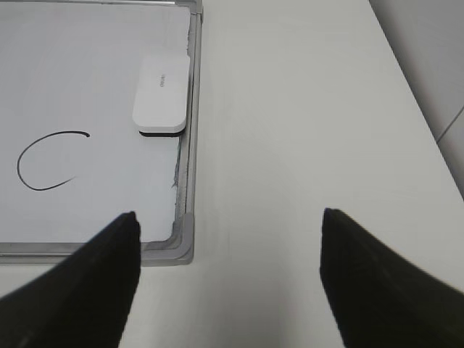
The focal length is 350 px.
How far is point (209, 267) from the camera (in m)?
0.336
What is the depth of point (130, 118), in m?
0.435
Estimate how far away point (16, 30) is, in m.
0.538
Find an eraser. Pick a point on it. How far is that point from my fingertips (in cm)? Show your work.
Where the fingertips would meet: pixel (230, 235), depth ≈ 12.1 cm
Eraser: pixel (160, 94), depth ≈ 43.7 cm
Forward = object depth − fingertip depth = 43.7 − 12.1 = 31.6 cm
Right of the fingertips ≈ -8.9 cm
Down from the fingertips ≈ -10.7 cm
Total distance = √(forward² + right² + down²) = √(31.6² + (-8.9)² + (-10.7)²) = 34.5 cm
